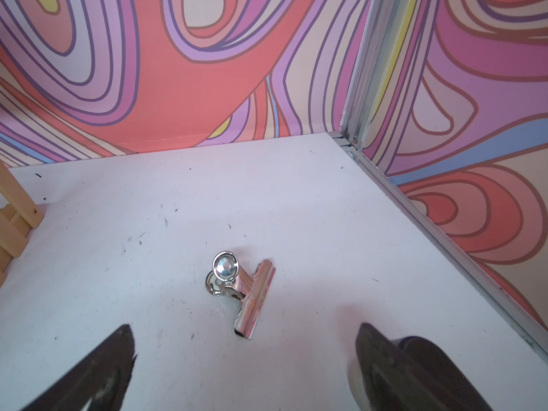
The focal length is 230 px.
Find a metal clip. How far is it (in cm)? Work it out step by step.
Location: (229, 281)
Opposite edges: (206, 280), (263, 301)
Size in the image = √((263 - 206)² + (301 - 280)²) = 61 px
Physical size ≈ 5.4 cm
Depth = focal length × physical size / size in the image = 230 × 5.4 / 61 = 20.4 cm
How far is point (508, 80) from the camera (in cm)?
21.6
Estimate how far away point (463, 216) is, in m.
0.27
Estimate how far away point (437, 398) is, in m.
0.06
